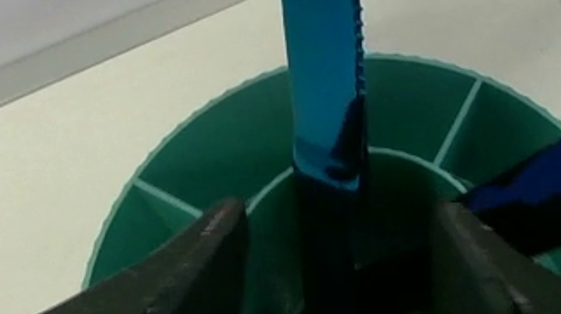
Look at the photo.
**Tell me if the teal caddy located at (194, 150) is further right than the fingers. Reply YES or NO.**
NO.

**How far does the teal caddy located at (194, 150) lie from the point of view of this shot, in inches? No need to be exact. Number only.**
8

